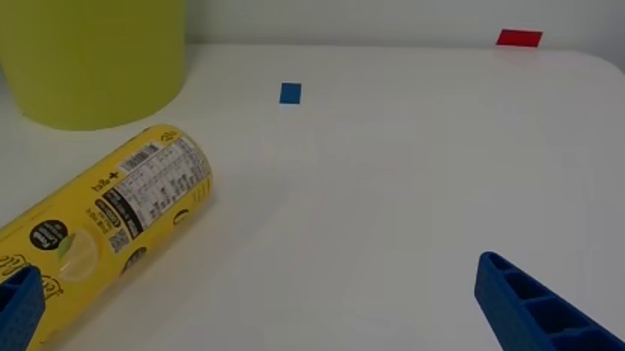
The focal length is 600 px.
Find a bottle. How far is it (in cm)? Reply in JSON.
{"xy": [83, 226], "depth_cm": 32.5}
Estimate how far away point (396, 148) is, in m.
0.49
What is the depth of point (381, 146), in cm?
48.9
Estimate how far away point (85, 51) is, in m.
0.46
